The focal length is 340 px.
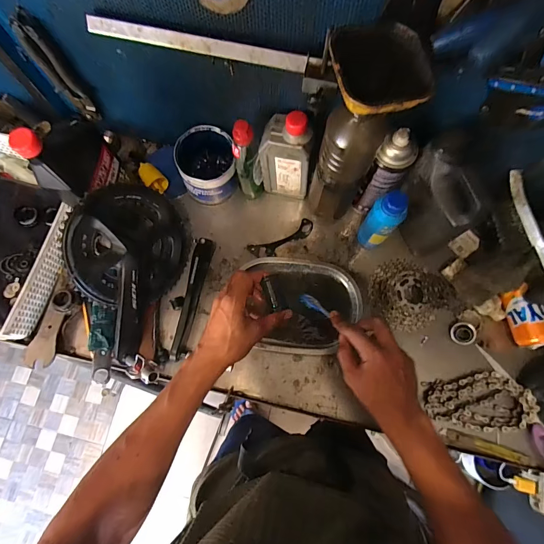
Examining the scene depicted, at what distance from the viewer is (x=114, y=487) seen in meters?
0.35

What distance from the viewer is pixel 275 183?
0.59 m

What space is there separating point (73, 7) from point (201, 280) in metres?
0.40

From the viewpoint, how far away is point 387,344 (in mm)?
430

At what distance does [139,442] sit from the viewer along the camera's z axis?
372 millimetres

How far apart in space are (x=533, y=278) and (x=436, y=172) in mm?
232

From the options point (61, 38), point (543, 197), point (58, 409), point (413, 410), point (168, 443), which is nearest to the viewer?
point (168, 443)

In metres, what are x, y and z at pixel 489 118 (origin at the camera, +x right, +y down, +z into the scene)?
(0.268, -0.189, 0.415)

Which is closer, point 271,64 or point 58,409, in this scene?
point 271,64

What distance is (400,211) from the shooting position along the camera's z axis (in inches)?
18.59

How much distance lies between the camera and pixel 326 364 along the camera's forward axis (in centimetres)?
55.1

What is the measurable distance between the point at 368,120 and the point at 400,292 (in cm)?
29.2

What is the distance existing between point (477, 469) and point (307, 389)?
0.91m

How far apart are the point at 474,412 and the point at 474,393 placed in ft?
0.09

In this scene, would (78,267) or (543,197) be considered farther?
(543,197)

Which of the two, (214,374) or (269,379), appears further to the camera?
(269,379)

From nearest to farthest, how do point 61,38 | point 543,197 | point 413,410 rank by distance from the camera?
point 413,410 < point 61,38 < point 543,197

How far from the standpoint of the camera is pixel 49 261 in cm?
55.8

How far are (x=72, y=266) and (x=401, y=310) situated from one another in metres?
0.51

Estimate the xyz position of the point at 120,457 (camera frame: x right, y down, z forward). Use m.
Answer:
(-0.164, 0.200, 0.363)

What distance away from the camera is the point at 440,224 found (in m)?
0.49

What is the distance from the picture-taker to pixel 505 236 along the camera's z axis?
0.53m

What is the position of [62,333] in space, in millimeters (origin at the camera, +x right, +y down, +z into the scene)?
(-356, 105, 573)
